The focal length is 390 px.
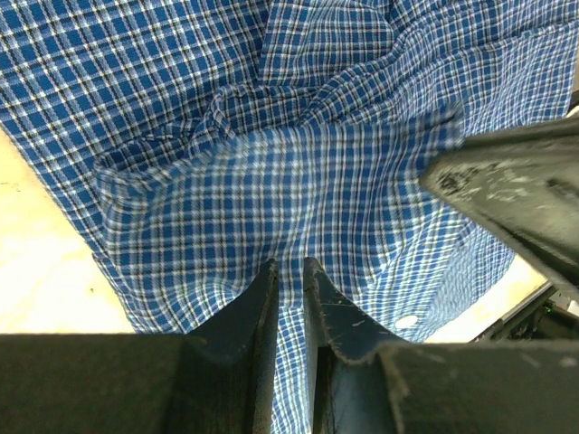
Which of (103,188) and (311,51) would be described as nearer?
(103,188)

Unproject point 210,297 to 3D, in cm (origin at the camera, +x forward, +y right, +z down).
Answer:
(15.3, -3.1, 3.2)

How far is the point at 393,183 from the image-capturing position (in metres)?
0.15

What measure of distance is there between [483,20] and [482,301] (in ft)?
0.97

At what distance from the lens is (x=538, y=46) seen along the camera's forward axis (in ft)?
0.75

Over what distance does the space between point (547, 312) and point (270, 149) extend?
0.50 m

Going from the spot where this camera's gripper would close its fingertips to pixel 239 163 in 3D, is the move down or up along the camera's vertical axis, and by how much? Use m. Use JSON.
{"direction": "up", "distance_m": 0.039}

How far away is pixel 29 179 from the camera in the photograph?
0.14m

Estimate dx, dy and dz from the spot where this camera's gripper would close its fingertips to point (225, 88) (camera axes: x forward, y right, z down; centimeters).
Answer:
(0.3, -2.6, -7.0)

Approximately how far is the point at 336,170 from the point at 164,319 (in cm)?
9.1

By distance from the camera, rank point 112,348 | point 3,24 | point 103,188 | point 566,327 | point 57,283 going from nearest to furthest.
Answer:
point 112,348 < point 3,24 < point 103,188 < point 57,283 < point 566,327

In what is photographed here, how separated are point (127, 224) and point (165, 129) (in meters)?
0.04

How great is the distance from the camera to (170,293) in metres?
0.15

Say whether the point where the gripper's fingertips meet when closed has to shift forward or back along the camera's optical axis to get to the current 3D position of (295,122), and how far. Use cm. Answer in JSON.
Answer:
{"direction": "forward", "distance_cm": 2.1}

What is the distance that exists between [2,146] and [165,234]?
0.06 metres

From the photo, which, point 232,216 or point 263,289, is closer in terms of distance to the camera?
point 263,289

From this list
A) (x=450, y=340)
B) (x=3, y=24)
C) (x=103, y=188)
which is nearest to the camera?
(x=3, y=24)

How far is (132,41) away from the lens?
0.431ft

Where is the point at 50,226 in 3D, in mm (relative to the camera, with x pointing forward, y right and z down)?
(151, -93, 4)

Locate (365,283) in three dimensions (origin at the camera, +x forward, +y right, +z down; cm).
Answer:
(17.2, 3.3, 2.9)

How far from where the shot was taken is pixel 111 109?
5.19 inches

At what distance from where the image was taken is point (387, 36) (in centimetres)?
18.8

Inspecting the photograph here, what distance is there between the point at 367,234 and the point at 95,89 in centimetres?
11.4

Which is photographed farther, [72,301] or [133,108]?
[72,301]

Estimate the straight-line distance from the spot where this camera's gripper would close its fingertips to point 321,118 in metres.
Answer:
0.07

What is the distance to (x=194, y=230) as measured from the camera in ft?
0.47

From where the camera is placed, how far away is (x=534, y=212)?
0.384ft
